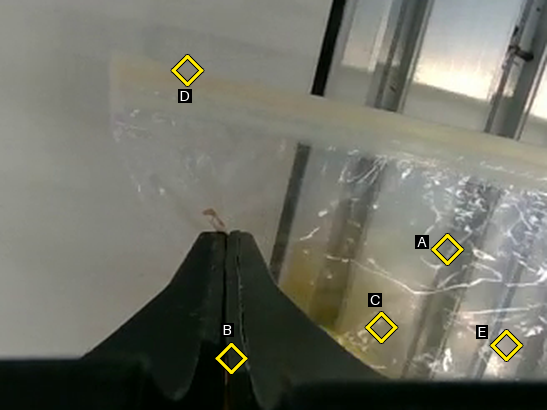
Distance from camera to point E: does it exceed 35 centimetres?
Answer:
no
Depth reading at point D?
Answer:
17.1 centimetres
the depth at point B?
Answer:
8.0 centimetres
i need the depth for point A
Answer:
17.9 centimetres
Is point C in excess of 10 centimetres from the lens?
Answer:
yes
